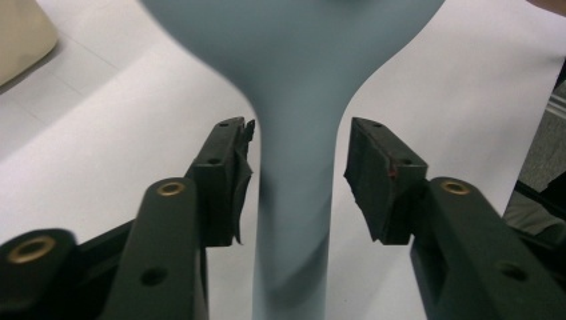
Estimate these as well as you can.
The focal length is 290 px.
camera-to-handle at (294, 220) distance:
101 millimetres
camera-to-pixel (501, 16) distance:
254 millimetres
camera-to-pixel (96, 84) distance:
210 millimetres
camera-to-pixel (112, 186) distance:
178 millimetres
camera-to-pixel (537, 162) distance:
885 millimetres
